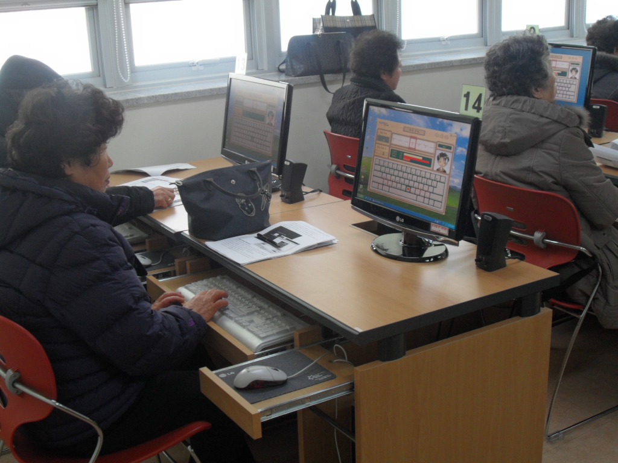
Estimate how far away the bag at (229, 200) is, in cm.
252.3
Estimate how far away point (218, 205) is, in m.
2.454
